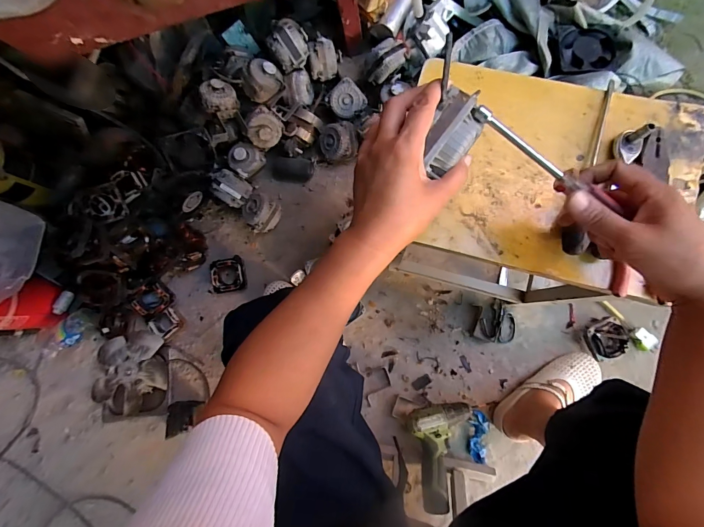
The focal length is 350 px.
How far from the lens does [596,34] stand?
76.7 cm

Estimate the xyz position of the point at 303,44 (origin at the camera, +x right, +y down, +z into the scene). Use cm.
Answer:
(-10.9, -49.0, 78.3)

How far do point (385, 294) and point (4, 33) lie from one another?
719 millimetres

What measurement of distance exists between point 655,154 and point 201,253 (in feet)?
2.88

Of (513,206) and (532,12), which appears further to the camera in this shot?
(532,12)

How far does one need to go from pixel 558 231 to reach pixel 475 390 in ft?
1.69

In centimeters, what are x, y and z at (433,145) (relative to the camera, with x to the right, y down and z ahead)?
(7.1, -10.3, 30.5)

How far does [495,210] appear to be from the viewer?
0.41m

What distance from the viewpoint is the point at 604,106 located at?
0.41 m

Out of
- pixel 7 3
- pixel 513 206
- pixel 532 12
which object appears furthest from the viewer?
pixel 532 12

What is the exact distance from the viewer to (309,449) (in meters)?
0.37

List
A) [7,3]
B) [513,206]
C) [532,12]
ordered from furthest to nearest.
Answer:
[532,12], [513,206], [7,3]

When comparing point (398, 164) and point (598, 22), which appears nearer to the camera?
point (398, 164)

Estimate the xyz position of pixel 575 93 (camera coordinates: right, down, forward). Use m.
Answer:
(0.269, -0.205, 0.421)

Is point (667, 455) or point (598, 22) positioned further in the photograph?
point (598, 22)

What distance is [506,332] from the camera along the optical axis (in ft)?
2.63

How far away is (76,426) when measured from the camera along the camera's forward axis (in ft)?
2.86

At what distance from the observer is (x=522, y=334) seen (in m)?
0.81

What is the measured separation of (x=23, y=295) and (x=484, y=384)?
1.06 meters

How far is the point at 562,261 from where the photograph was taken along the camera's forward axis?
39.5 cm

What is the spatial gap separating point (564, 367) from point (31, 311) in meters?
1.22

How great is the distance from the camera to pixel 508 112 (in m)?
0.42

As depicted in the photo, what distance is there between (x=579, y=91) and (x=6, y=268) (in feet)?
2.48
